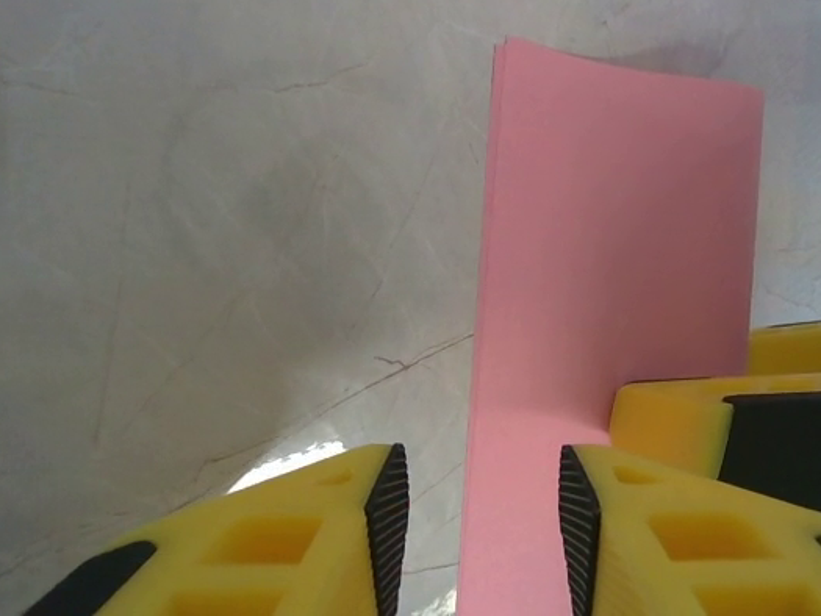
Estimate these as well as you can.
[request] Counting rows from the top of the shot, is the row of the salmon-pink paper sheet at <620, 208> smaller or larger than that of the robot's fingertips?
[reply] The row number is smaller for the salmon-pink paper sheet at <620, 208>.
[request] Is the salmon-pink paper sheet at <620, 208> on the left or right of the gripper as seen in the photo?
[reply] From what I can see, right.
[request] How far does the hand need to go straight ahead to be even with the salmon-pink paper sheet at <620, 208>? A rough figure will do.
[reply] 8 centimeters along the approach axis.
